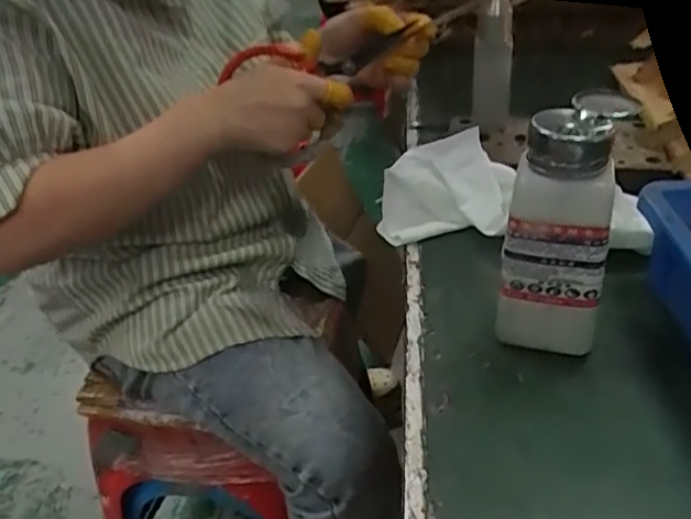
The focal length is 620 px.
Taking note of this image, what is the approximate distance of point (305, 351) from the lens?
576 millimetres

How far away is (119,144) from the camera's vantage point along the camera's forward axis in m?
0.457

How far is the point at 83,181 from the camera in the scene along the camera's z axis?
1.511 feet

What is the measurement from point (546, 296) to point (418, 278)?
10.8cm

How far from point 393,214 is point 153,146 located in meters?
0.193

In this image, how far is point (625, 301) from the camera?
37.2cm

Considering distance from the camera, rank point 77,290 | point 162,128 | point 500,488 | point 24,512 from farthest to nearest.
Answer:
1. point 24,512
2. point 77,290
3. point 162,128
4. point 500,488

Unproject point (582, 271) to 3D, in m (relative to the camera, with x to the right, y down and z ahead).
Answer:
(0.118, 0.006, 0.308)

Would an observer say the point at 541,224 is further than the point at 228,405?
No

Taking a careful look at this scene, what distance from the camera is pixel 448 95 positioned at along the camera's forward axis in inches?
33.54

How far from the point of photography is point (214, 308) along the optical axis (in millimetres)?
604

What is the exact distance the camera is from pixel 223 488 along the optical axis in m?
0.713

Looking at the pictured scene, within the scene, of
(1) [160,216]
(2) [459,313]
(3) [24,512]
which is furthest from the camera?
(3) [24,512]

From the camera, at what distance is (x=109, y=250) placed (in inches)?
22.03

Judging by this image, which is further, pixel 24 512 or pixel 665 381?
pixel 24 512

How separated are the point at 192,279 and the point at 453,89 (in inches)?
18.33

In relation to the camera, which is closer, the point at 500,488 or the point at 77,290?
the point at 500,488

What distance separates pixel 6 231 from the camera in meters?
0.452

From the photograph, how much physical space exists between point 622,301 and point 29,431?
1.320 metres

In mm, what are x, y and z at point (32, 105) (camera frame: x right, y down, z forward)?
(-219, -108, 431)

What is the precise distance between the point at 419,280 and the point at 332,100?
171mm

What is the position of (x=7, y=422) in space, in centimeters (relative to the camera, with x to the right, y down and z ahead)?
(-71.7, 34.6, 130.7)

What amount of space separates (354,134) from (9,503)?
1.396m
